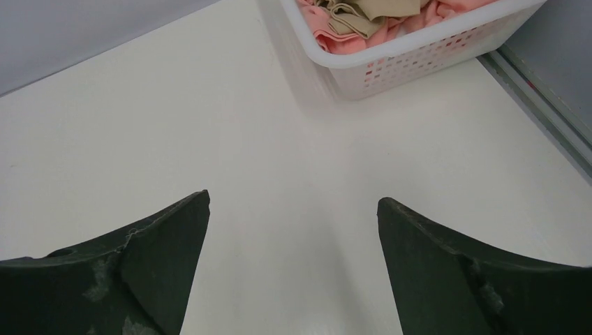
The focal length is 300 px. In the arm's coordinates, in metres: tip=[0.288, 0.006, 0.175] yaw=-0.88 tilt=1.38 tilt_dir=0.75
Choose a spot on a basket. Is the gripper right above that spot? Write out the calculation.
Basket: at (419, 63)
Where the gripper would land: (339, 263)
Offset right in the picture ≈ 0.103 m
Offset up in the picture ≈ 0.195 m
Picture right, in the arm's axes = (cos(yaw), sin(yaw)) = (cos(-0.88), sin(-0.88)) = (0.637, -0.771)
Picture up, in the arm's axes = (-sin(yaw), cos(yaw)) = (0.771, 0.637)
Move = offset right × picture right + offset up × picture up = 0.103 × (0.637, -0.771) + 0.195 × (0.771, 0.637) = (0.216, 0.045) m
Target = tip + move = (0.288, 0.006) + (0.216, 0.045) = (0.504, 0.051) m
Distance to move = √(0.216² + 0.045²) = 0.221 m
Lined up (within 0.02 m)? 0.221 ≥ 0.02, so no
